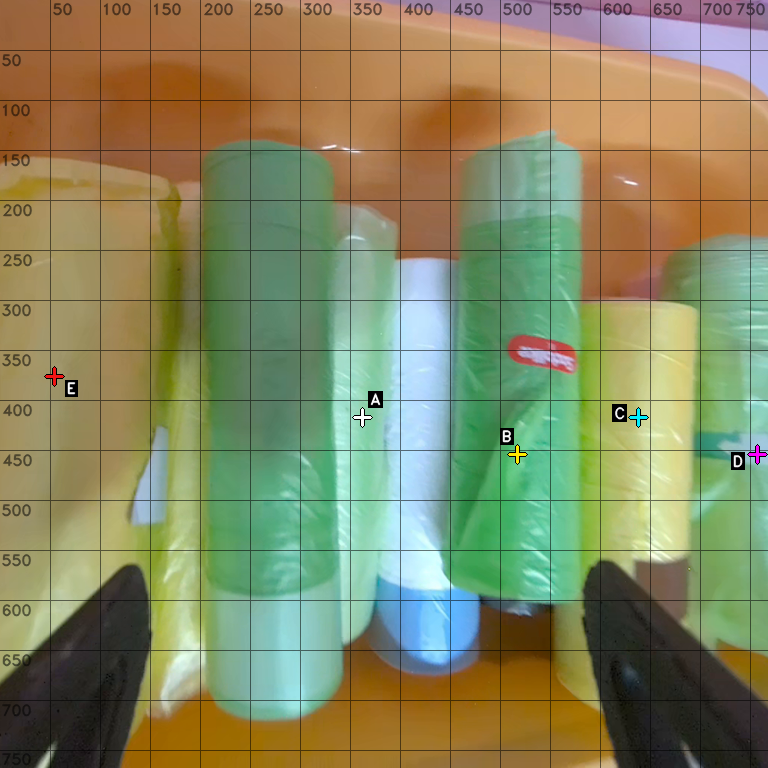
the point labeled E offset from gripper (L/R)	Left 7.3 cm.
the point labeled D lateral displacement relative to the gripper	Right 14.4 cm.
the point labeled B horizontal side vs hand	Right.
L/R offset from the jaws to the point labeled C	Right 9.6 cm.
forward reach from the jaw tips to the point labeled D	7.7 cm.
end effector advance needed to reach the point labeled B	6.2 cm.
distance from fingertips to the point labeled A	8.7 cm.
